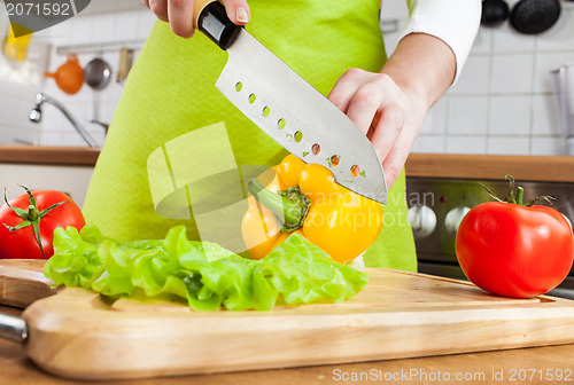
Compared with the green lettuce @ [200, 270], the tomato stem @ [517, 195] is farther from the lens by 6 in.
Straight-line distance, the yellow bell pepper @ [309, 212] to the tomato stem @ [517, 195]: 6 in.
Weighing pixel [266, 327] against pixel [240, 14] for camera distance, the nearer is pixel [266, 327].
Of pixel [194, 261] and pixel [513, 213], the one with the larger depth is pixel [513, 213].
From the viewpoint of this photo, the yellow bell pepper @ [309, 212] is 25 in away.
